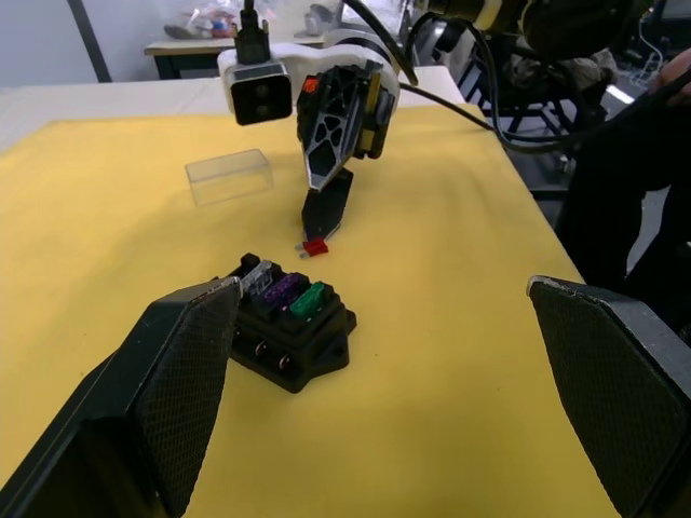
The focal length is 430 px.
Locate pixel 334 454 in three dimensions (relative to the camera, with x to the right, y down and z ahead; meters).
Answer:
(-0.005, 0.073, 0.158)

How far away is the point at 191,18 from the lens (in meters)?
0.934

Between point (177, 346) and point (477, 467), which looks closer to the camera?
point (177, 346)

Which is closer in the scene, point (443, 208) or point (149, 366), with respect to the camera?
point (149, 366)

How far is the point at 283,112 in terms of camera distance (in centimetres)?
28.3

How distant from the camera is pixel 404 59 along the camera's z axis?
0.286m

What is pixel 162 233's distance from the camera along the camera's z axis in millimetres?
285

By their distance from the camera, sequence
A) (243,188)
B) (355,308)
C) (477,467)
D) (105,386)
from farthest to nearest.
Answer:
(243,188) → (355,308) → (477,467) → (105,386)

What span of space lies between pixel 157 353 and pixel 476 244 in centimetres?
22.5

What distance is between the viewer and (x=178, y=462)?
0.219 ft

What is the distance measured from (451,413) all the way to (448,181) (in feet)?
0.655

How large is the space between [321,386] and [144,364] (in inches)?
5.10

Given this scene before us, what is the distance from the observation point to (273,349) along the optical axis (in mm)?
180

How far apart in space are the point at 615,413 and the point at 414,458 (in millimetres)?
99

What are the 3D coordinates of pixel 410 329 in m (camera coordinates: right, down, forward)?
(0.031, 0.034, 0.206)

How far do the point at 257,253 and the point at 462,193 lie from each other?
0.152m

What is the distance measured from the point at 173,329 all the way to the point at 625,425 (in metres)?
0.074

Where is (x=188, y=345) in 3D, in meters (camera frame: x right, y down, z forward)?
(-0.026, 0.015, 0.071)

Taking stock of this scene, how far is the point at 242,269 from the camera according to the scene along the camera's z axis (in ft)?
0.644

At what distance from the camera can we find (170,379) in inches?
2.56

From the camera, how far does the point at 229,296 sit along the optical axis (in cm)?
9.4

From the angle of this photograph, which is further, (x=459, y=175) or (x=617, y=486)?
(x=459, y=175)

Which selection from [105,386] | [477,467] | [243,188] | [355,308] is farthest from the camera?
[243,188]
